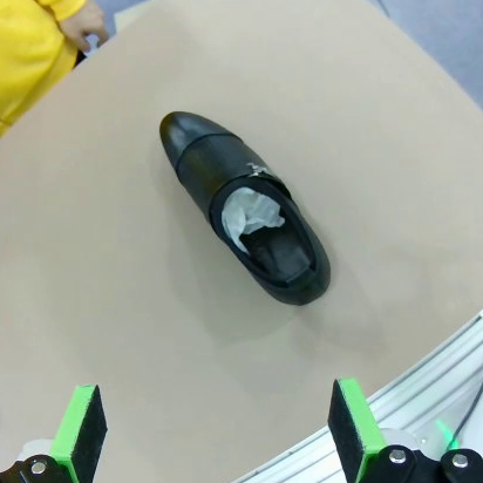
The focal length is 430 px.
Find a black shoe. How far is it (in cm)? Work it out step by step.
Pixel: (215, 164)
Opposite edges: (212, 227), (279, 180)
Apparent size = sqrt((279 - 212)^2 + (227 - 180)^2) = 82 px
Actual size: about 7.9 cm
Distance from the camera = focal length * actual size / apparent size = 430 * 7.9 / 82 = 41.4 cm
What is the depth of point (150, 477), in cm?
47.7
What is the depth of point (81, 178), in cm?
54.7
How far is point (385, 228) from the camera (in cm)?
43.7
